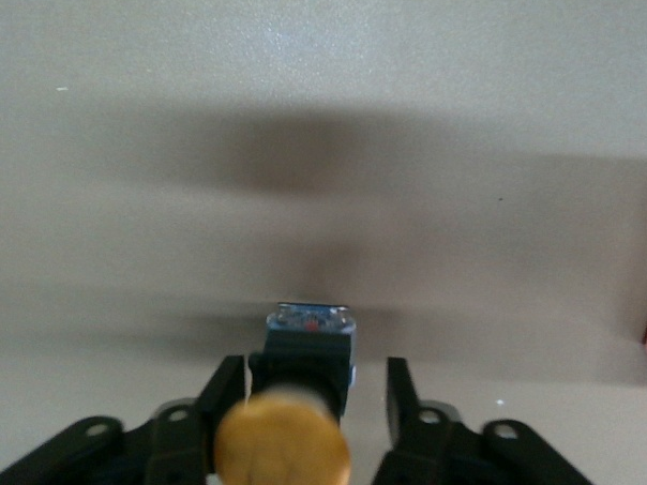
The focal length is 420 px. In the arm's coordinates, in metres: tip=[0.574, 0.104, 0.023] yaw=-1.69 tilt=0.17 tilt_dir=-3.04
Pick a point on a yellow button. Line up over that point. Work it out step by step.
Yellow button: pixel (284, 442)
Where the gripper would land: (319, 341)
Gap right in the image ≈ -0.009 m
Gap up in the image ≈ 0.013 m (measured in the arm's xy plane; from this camera angle, the point appears below the landing spot)
Image right, in the arm's axes = (cos(yaw), sin(yaw)) = (cos(-1.69), sin(-1.69)) = (-0.119, -0.993)
Image up, in the arm's axes = (-sin(yaw), cos(yaw)) = (0.993, -0.119)
Move = gap right * image right + gap up * image up = -0.009 * (-0.119, -0.993) + 0.013 * (0.993, -0.119) = (0.014, 0.007) m
Target = tip + move = (0.574, 0.104) + (0.014, 0.007) = (0.588, 0.111) m
Distance to move = sqrt(0.014^2 + 0.007^2) = 0.016 m
Lined up before the move (within 0.02 m)? 0.016 < 0.02, so yes
